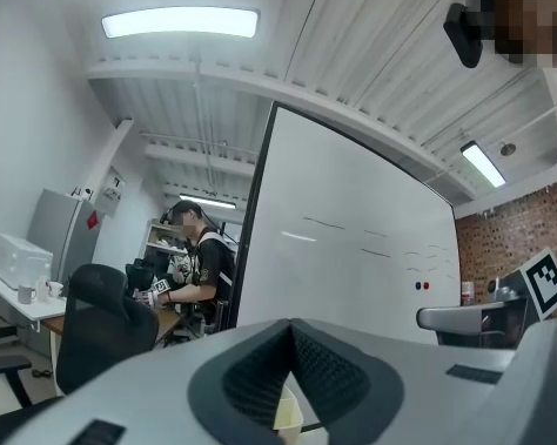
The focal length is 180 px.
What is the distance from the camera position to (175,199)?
463.3cm

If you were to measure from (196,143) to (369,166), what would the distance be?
2.956 m

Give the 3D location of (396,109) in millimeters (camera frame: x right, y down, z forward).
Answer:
(1337, -1325, 1610)

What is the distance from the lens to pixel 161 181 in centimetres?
393.1

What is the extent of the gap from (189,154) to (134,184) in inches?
44.51

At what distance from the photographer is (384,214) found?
57.6 centimetres

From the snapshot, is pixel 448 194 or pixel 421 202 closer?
pixel 421 202

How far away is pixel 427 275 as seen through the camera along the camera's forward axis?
0.601 meters

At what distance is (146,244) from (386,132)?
191.84 inches

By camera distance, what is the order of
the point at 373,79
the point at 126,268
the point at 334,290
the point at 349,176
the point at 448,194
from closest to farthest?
1. the point at 334,290
2. the point at 349,176
3. the point at 373,79
4. the point at 126,268
5. the point at 448,194

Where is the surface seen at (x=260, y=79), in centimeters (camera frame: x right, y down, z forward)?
(-19.9, -143.2, 150.7)

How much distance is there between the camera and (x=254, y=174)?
1.444ft

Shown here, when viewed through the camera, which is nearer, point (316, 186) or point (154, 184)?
point (316, 186)

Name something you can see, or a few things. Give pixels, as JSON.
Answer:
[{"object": "person", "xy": [202, 260]}, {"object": "box", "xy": [289, 415]}]

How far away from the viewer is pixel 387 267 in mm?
514

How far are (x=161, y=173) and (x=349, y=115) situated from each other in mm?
4069

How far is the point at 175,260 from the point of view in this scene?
2.135 m

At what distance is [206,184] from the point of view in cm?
415.6
